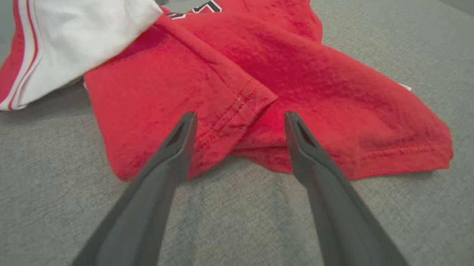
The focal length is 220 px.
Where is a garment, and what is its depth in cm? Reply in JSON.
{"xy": [231, 61], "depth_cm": 12.7}
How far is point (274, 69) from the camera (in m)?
0.143
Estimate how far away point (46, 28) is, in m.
0.157
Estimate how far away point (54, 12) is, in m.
0.154
